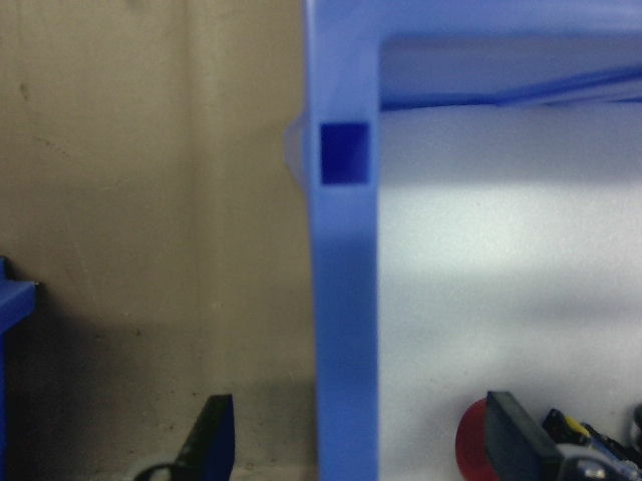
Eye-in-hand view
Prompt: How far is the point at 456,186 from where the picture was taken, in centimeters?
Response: 19.8cm or so.

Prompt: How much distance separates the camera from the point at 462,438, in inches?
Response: Approximately 8.2in.

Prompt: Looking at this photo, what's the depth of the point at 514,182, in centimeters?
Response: Roughly 20.0cm.

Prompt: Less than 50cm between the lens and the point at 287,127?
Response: yes

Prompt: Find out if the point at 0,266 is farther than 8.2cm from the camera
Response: yes

